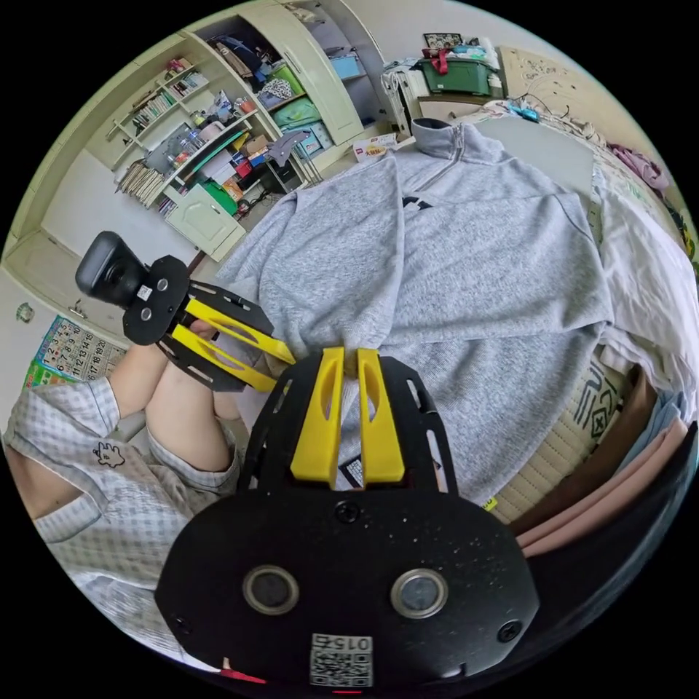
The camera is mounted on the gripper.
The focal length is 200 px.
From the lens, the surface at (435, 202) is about 28.1 centimetres away.
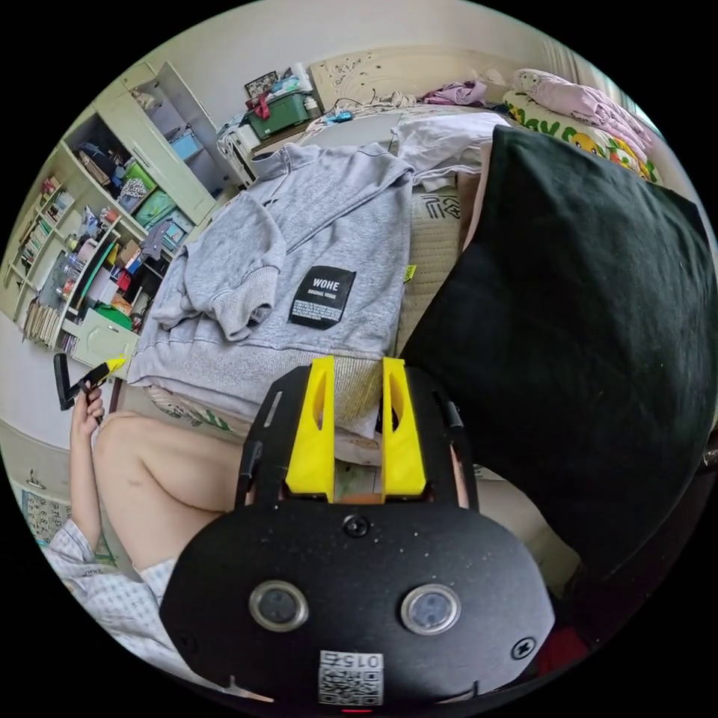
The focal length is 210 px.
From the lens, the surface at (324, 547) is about 3.9 centimetres away.
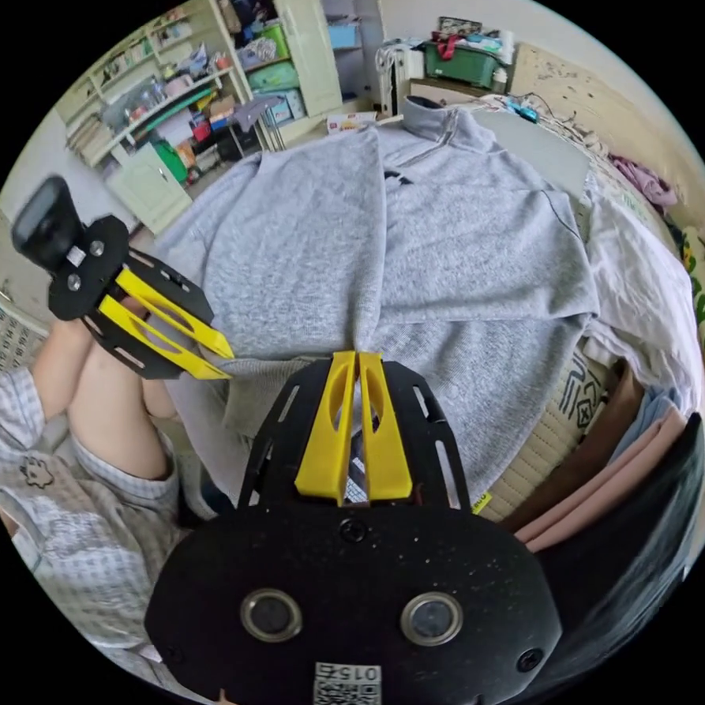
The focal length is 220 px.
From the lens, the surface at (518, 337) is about 19.6 centimetres away.
